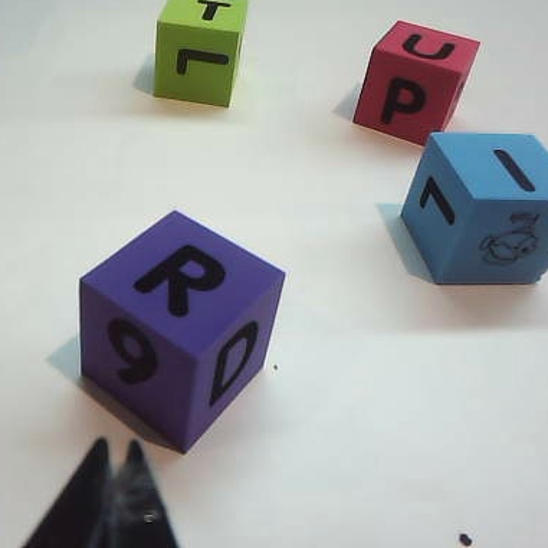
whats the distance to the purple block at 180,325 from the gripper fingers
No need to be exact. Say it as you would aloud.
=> eleven centimetres
